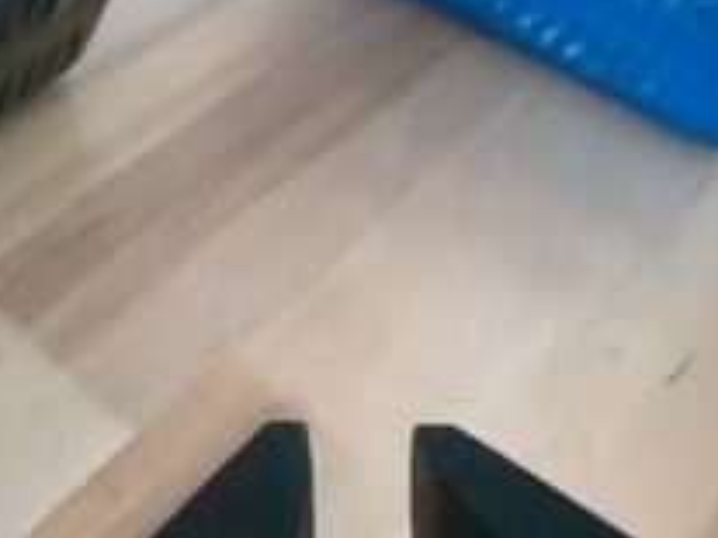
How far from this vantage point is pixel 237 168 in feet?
0.823

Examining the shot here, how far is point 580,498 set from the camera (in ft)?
0.742

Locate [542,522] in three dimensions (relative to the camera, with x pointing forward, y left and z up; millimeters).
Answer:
(83, -13, -19)

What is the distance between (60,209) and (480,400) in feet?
0.312

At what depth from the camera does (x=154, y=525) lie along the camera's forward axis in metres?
0.195

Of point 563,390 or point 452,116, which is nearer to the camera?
point 563,390

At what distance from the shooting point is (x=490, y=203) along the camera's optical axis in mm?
268

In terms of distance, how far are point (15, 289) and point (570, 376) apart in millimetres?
117

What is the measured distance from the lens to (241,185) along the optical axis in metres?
0.248

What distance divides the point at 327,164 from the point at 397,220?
0.82 inches

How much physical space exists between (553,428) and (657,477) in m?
0.023

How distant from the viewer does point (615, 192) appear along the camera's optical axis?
28.3cm

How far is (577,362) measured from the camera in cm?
24.7

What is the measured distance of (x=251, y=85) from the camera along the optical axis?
10.56 inches

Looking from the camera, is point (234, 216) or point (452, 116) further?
point (452, 116)

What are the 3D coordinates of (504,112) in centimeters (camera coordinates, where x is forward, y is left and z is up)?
(28.9, -3.6, 3.9)

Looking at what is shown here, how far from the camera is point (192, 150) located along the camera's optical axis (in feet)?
0.821

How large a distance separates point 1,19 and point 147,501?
90 mm

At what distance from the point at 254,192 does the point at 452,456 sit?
0.158 metres

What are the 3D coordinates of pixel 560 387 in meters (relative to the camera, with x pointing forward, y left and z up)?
(0.241, -0.042, -0.025)
